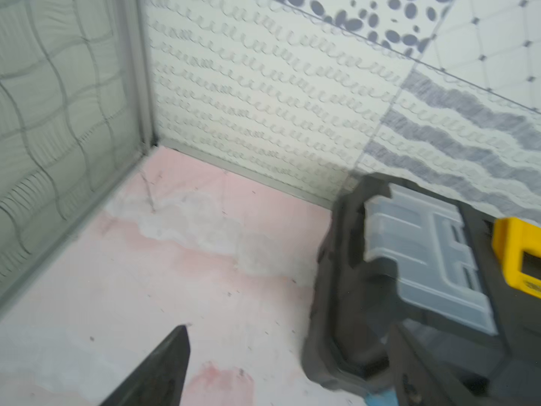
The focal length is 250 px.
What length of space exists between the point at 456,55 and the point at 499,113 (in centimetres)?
10.3

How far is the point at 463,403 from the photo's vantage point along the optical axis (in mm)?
59

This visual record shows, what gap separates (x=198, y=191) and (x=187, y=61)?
0.636ft

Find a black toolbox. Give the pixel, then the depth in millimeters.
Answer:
(441,288), 197 millimeters

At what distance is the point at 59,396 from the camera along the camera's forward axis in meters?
0.260

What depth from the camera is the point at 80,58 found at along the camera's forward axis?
342mm

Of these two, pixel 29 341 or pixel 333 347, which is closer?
pixel 333 347

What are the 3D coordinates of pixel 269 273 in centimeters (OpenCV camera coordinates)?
(0.1, 9.6, 37.6)

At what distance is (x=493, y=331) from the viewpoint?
0.607ft

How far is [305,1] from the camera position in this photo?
306mm

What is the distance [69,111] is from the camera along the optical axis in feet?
1.160

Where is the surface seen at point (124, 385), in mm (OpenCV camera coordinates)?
(-39, 45, 72)

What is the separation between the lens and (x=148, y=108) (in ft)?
1.516

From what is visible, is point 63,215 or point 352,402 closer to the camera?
point 352,402

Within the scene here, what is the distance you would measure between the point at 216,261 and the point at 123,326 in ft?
0.406

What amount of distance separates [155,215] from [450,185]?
48.0 centimetres

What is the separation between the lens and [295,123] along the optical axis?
0.412 metres

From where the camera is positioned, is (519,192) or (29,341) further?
(519,192)
